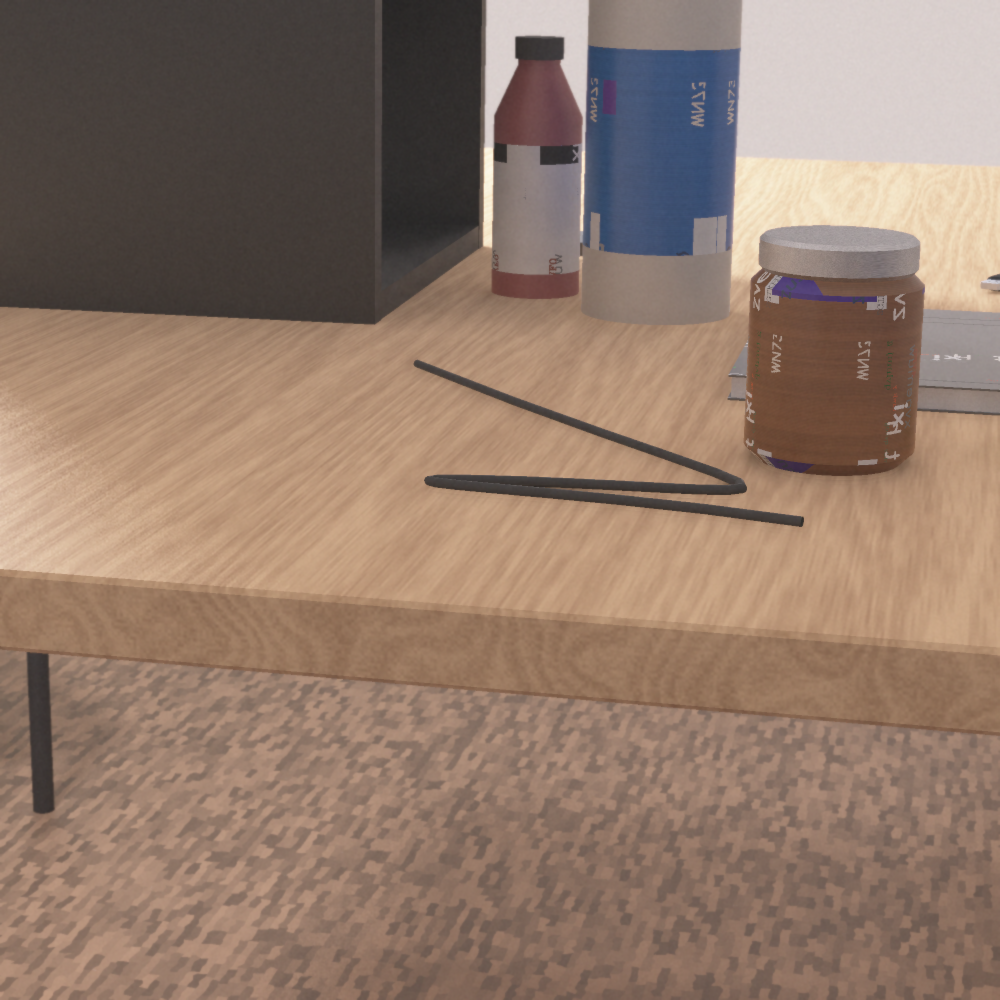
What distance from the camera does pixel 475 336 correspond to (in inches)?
48.17

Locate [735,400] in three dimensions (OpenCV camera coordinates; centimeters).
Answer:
(11.4, -4.8, 106.9)

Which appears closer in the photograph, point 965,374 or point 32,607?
point 32,607

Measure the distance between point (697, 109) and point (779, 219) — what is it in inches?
19.79

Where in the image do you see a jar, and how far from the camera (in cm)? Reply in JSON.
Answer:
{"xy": [834, 349], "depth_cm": 90.6}

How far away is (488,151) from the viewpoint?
7.240 ft

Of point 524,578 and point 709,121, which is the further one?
point 709,121

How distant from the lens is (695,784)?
3005 millimetres

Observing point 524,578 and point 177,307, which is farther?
point 177,307

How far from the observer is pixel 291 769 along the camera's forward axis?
9.961 ft

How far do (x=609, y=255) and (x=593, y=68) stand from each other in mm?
106

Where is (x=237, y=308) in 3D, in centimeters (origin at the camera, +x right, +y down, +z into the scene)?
(-15.1, -11.0, 126.7)

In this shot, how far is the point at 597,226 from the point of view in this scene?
1272mm

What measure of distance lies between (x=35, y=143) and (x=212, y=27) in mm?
126

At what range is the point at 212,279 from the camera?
4.151 feet

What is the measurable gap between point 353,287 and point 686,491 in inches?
16.20

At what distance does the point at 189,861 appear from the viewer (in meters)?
2.736

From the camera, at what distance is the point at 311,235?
1248 mm
